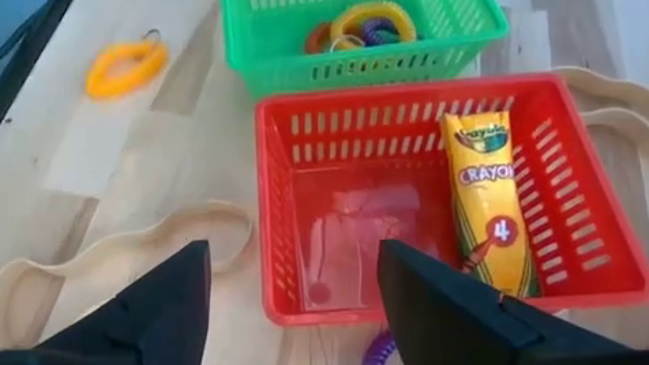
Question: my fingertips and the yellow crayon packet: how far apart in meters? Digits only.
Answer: 0.142

